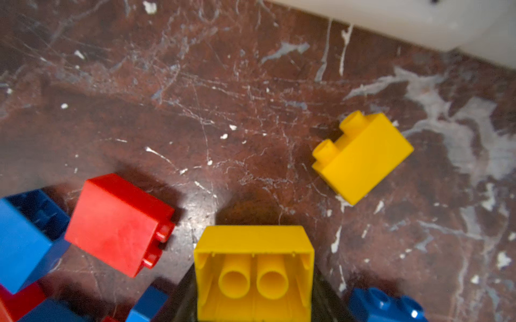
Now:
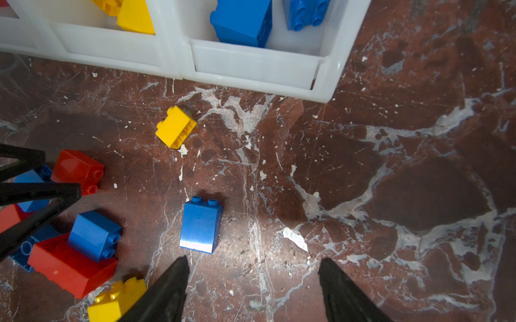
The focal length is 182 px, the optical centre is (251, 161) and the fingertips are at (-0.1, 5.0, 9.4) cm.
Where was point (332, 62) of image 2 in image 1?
out of view
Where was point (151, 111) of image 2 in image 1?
[285, 110]
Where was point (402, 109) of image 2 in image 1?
out of view
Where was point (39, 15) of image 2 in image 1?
out of view
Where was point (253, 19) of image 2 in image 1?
out of view
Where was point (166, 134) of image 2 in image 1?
[347, 179]
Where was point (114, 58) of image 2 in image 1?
out of view
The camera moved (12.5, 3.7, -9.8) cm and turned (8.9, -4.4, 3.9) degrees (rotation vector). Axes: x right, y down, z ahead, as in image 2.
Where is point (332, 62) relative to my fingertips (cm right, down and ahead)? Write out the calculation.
Same point in image 1: out of view, so can't triangulate
Depth by eye ~ 11.5 cm
Right of the camera ~ 5.1 cm
Down from the camera ~ -5.9 cm
From the fingertips = (right, down, depth) - fingertips = (5.1, -5.9, 11.5) - (-0.1, 5.0, 9.4) = (5.2, -10.9, 2.1) cm
Would the fingertips close on that exact spot? no
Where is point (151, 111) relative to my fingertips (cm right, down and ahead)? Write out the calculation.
Same point in image 1: (285, 110)
Lens distortion: small
With the camera's turn undone = (285, 110) rotated by (-8.9, 4.4, -3.9) degrees = (296, 136)
Parallax in x = 296 - 151 = 145 px
Pixels from centre = 296 - 251 = 45 px
Depth = (focal length * move right - pixels from centre * move ahead) / parallax = (182 * 12.5 - 45 * (-9.8)) / 145 = (2275 - (-441)) / 145 = 2716 / 145 = 18.7 cm
Right of the camera ~ -10.3 cm
Down from the camera ~ -4.9 cm
From the fingertips = (right, down, depth) - fingertips = (-10.3, -4.9, 18.7) - (-0.1, 5.0, 9.4) = (-10.2, -9.9, 9.3) cm
Would the fingertips close on that exact spot? no
